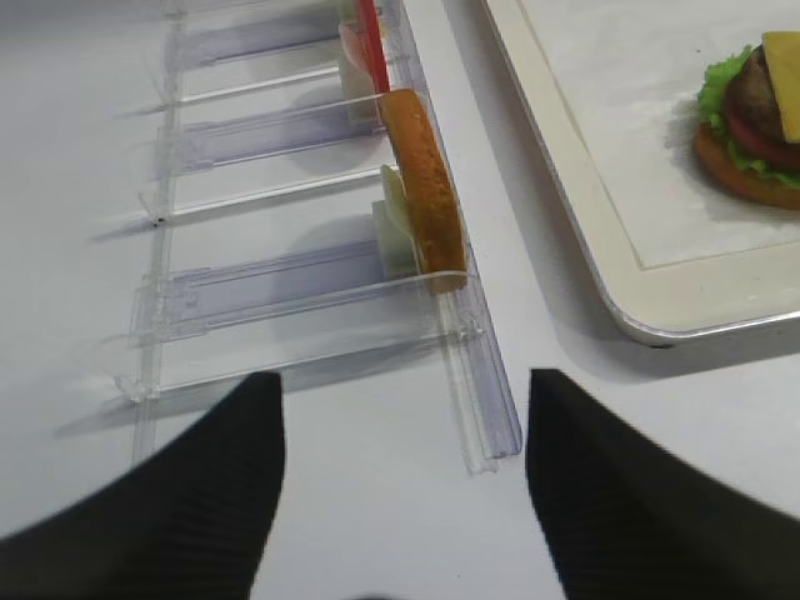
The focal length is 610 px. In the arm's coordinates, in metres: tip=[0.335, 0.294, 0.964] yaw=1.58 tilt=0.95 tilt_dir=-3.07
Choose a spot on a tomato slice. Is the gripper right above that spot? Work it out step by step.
Tomato slice: at (753, 136)
Going straight down, the gripper lands at: (437, 549)
Error right in the image ≈ 0.174 m
Error up in the image ≈ 0.187 m
Image right, in the arm's axes = (cos(yaw), sin(yaw)) = (cos(1.58), sin(1.58)) = (-0.009, 1.000)
Image up, in the arm's axes = (-sin(yaw), cos(yaw)) = (-1.000, -0.009)
Move = error right · image right + error up · image up = 0.174 · (-0.009, 1.000) + 0.187 · (-1.000, -0.009) = (-0.189, 0.172) m
Target = tip + move = (0.335, 0.294) + (-0.189, 0.172) = (0.146, 0.466) m
Length of the move = √((-0.189)² + 0.172²) = 0.256 m
Lined up (within 0.02 m)? 0.256 ≥ 0.02, so no
